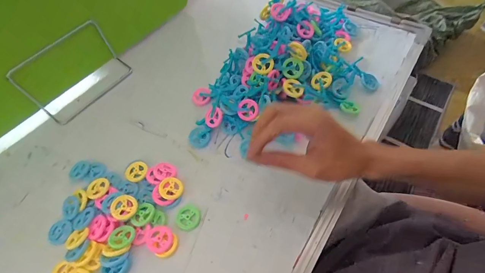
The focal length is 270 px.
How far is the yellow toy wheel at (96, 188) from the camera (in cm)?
36.0
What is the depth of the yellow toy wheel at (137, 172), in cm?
37.2
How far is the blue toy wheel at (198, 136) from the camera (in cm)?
39.5
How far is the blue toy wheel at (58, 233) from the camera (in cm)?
33.7
